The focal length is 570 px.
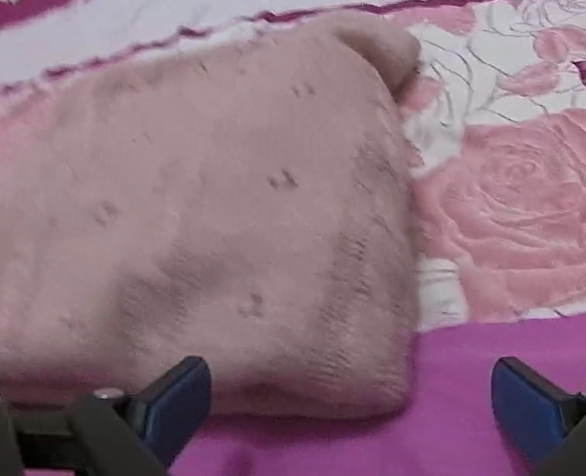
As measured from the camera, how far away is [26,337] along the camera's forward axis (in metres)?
0.191

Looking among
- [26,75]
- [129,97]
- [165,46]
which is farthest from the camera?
[26,75]

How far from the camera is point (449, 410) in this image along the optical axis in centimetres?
16.5

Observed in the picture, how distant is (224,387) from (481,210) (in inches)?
5.03

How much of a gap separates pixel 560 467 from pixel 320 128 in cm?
16.1

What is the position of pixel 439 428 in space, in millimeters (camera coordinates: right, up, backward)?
(44, -58, -162)

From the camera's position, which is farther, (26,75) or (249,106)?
(26,75)

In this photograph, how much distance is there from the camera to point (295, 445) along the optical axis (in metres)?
0.172

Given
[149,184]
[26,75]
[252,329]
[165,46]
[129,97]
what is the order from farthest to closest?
[26,75], [165,46], [129,97], [149,184], [252,329]

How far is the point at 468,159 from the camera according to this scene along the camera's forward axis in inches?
9.75

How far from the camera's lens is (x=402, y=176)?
208mm

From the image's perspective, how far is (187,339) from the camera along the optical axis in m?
0.168

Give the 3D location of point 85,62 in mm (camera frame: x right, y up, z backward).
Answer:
(-186, 152, -461)

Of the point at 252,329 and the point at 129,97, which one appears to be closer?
the point at 252,329

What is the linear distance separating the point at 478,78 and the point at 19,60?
489 mm

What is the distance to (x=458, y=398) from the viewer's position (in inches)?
6.57

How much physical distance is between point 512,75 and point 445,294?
0.150 meters

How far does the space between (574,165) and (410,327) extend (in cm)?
11.3

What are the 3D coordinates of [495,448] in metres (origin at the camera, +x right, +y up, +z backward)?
(0.059, -0.063, -0.152)

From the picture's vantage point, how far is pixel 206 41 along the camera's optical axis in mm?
406

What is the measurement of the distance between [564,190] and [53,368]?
0.691 feet

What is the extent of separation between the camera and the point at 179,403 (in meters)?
0.112
